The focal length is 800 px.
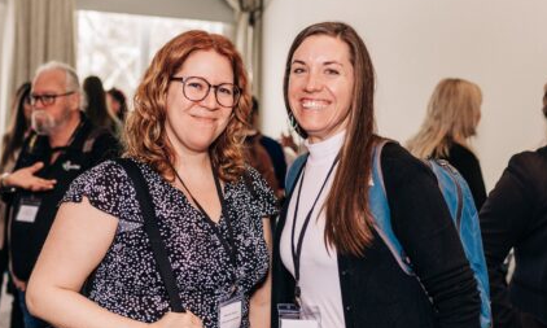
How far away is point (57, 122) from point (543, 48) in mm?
3320

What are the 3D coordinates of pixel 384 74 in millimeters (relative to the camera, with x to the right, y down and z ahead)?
(969, -781, 7050)

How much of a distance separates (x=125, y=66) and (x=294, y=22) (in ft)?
6.19

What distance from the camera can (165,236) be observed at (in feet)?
5.53

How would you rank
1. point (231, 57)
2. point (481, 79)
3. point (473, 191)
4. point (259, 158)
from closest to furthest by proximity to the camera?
point (231, 57) < point (473, 191) < point (259, 158) < point (481, 79)

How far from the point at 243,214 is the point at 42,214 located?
161 centimetres

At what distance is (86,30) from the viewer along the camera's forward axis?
8.41m

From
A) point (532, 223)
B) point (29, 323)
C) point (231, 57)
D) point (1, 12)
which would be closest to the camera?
point (231, 57)

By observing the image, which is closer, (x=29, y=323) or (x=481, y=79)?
(x=29, y=323)

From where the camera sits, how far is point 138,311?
166 centimetres

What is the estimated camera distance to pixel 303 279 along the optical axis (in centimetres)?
188

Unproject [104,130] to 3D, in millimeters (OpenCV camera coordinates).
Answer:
(-750, -149, 3555)

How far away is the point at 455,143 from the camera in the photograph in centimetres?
420

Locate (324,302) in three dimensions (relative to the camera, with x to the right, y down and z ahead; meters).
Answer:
(0.12, 0.32, 1.85)

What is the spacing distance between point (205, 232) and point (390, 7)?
5512 mm

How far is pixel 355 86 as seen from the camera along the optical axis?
1847mm

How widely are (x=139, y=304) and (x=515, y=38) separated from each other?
4530mm

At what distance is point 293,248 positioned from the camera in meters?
1.89

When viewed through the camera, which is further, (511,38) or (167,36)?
(167,36)

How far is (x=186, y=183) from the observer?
181 centimetres

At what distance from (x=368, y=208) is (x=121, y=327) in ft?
1.93

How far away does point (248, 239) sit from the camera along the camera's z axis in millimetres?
1857

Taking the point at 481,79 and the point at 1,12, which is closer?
the point at 481,79
